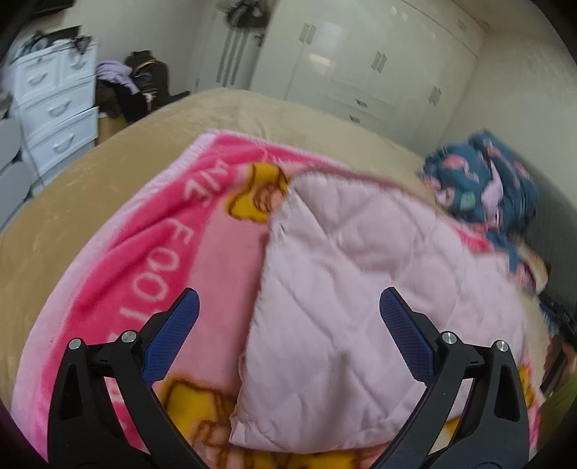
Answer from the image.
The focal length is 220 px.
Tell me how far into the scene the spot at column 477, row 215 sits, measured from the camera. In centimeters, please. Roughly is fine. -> 67
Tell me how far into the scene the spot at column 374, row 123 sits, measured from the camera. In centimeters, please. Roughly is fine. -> 220
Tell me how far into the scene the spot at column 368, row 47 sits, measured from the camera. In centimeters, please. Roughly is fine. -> 161
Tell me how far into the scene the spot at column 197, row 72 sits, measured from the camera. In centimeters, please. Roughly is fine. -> 231
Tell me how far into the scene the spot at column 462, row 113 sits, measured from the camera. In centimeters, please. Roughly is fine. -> 178
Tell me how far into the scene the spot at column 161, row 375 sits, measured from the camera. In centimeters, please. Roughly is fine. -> 6
